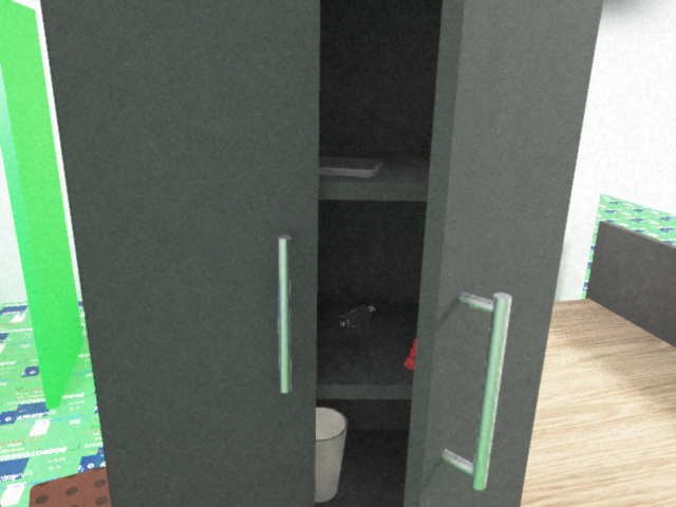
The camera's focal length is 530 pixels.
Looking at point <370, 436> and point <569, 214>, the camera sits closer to point <370, 436>.
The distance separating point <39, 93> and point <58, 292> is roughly 30.7 inches.
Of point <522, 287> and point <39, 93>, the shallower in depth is point <522, 287>.
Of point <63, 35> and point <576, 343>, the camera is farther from point <576, 343>.
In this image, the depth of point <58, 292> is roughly 84.6 inches.
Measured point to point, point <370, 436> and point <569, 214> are 33.5 inches apart.
